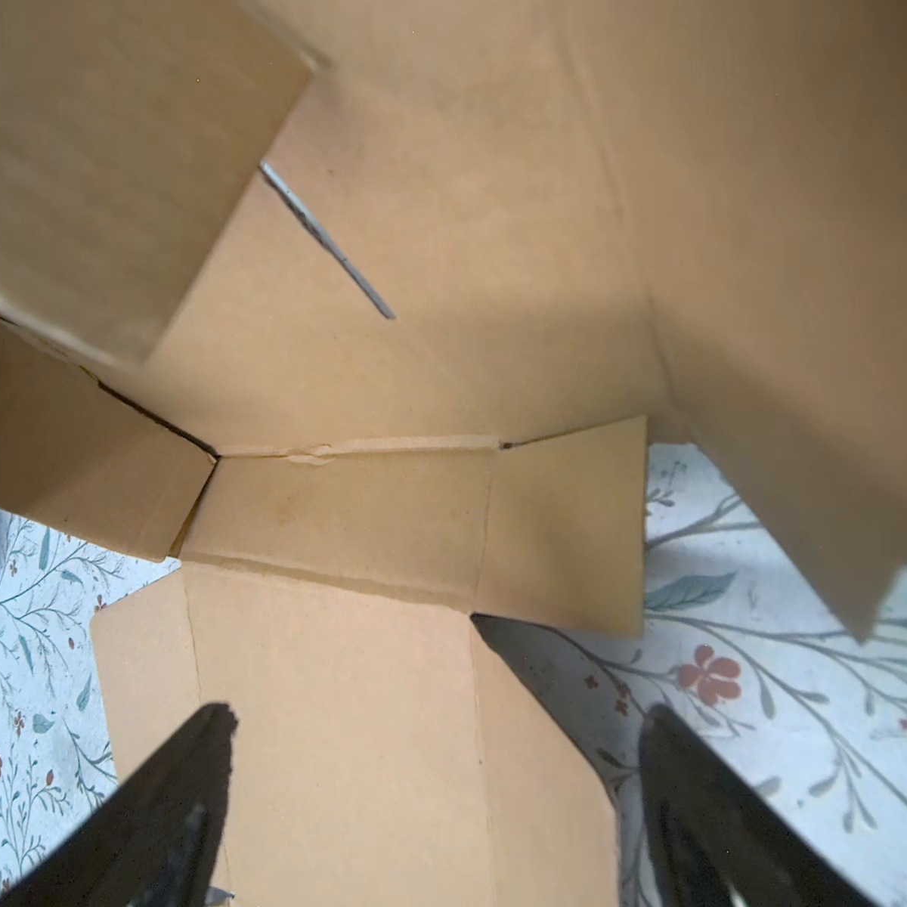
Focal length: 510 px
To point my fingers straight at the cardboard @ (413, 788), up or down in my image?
Down
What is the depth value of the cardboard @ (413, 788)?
15.6 centimetres
